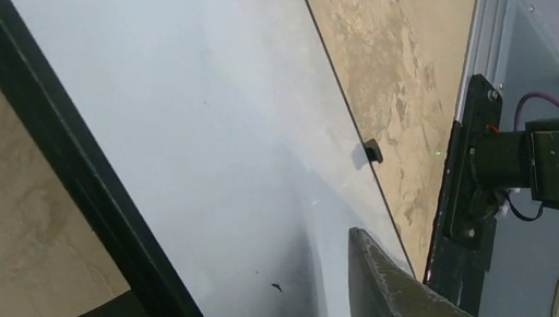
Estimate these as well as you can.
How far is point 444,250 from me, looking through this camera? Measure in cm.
approx. 48.6 centimetres
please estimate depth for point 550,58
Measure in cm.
approx. 70.1 centimetres
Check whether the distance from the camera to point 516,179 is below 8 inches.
no
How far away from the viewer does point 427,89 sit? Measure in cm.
approx. 48.5 centimetres
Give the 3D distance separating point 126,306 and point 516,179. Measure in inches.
approx. 18.6 inches
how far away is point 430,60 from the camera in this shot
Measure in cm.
approx. 49.1 centimetres
